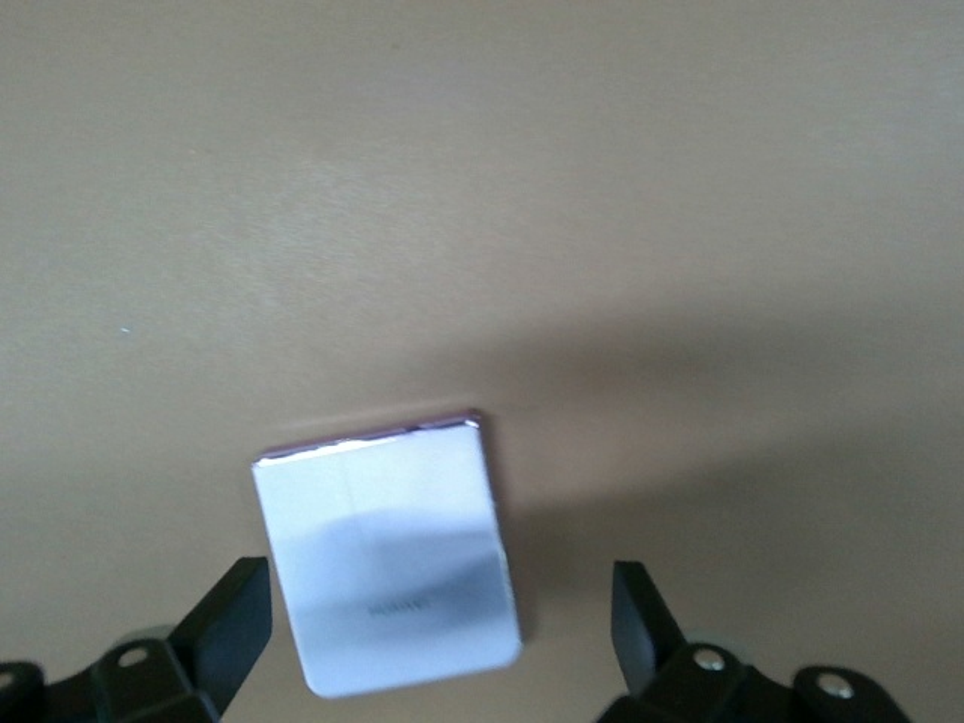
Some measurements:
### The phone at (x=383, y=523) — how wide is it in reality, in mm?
It's about 73 millimetres across.

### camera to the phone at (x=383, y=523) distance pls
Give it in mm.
187 millimetres, roughly.

